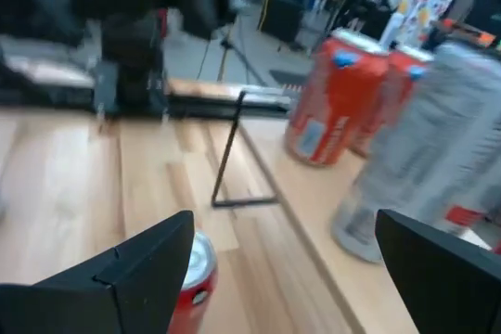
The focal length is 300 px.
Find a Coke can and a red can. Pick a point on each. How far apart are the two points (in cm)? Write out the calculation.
Coke can: at (409, 59), depth ≈ 31.3 cm
Red can: at (348, 74), depth ≈ 25.9 cm
Gap across the image ≈ 8.7 cm
Depth gap = 31.3 - 25.9 = 5.4 cm
Total distance = √(gap across the image² + depth gap²) = √(8.7² + 5.4²) = 10.2 cm
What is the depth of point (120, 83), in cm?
51.5
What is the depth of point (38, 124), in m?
0.457
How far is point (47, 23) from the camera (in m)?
0.178
